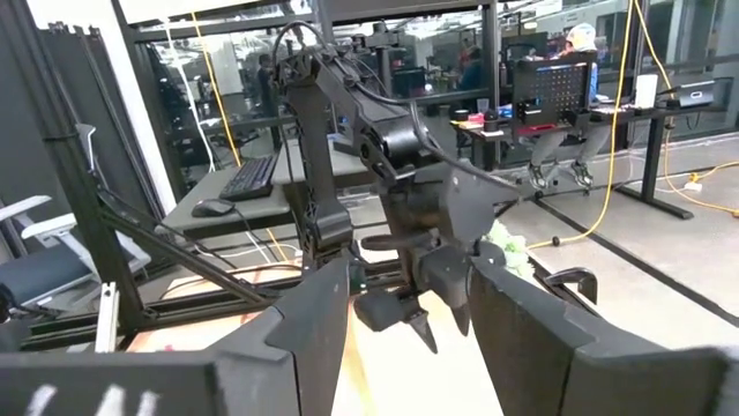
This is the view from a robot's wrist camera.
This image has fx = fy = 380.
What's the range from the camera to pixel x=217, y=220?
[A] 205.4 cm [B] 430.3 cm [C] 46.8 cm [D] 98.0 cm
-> [D]
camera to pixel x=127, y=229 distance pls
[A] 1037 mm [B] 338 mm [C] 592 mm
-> [C]
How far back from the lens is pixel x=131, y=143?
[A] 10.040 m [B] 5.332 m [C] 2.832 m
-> [C]
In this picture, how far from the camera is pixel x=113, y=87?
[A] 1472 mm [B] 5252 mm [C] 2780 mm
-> [C]
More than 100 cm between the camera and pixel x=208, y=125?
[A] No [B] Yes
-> [B]
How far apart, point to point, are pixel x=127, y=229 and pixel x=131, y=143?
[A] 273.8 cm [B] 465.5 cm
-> [A]
